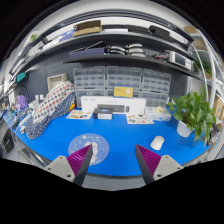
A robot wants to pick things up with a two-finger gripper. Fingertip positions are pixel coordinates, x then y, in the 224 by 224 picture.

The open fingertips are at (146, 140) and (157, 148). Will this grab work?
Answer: No

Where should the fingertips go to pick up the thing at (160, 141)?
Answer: [[151, 140], [163, 146]]

